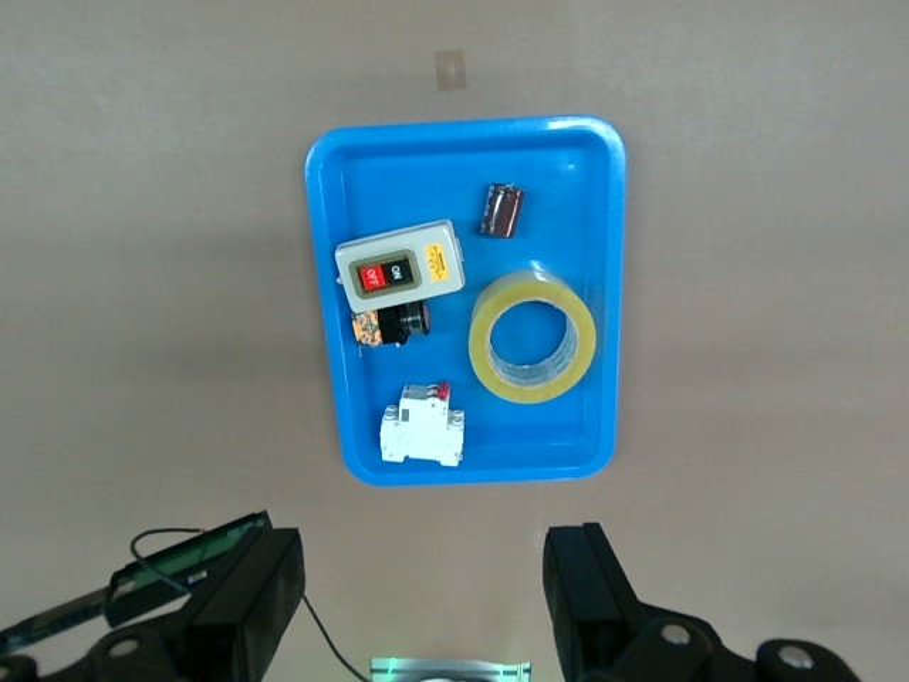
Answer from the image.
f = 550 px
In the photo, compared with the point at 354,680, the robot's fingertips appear higher.
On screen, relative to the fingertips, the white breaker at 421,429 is higher.
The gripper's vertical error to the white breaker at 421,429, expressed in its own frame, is 4.5 cm down.
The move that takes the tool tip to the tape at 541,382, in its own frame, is 8.3 cm right, 0.2 cm up and 32.9 cm forward.
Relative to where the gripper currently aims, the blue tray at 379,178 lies 5.9 cm left and 18.0 cm up.
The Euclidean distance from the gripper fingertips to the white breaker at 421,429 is 35.1 cm.
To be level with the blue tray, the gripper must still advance 32.8 cm.
